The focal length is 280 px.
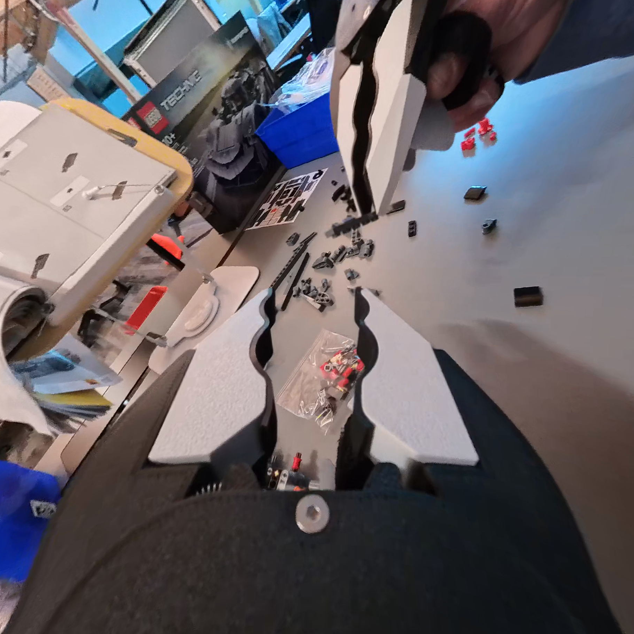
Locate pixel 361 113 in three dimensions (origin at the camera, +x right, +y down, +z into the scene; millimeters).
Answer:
(28, -128, 177)

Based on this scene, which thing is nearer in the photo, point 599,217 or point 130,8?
point 599,217

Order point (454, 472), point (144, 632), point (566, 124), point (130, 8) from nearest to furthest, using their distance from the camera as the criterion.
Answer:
point (144, 632) → point (454, 472) → point (566, 124) → point (130, 8)

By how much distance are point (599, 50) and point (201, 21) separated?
94.5cm

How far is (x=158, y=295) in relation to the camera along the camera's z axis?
222.6 cm

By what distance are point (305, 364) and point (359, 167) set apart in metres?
0.191

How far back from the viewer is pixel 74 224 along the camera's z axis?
1.134ft

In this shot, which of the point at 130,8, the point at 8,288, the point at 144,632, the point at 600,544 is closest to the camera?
the point at 144,632

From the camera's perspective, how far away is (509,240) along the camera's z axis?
0.851 feet

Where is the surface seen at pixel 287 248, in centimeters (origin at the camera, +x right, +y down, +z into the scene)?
(-4.9, -11.6, 47.0)

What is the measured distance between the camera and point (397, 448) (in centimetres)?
6.4

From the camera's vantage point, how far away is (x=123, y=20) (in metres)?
4.923

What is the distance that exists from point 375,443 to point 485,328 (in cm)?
20.0

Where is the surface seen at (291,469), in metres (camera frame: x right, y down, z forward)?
(-0.021, 0.125, 0.229)

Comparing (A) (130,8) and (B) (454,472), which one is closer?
(B) (454,472)

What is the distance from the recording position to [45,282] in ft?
1.048

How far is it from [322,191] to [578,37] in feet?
1.213

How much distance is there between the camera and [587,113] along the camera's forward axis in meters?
0.292

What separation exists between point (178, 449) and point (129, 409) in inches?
0.83

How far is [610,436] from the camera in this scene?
0.518ft

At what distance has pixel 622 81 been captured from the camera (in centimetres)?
29.1

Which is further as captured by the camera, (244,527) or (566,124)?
(566,124)

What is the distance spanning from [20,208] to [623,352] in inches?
23.52
